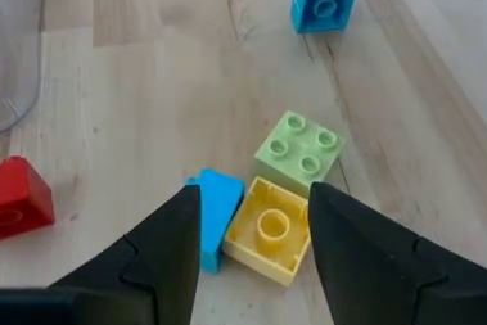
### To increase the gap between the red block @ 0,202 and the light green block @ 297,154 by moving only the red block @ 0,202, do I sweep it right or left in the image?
left

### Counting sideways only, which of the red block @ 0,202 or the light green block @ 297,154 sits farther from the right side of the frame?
the red block

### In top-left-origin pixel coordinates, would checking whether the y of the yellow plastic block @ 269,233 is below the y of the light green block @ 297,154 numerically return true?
no

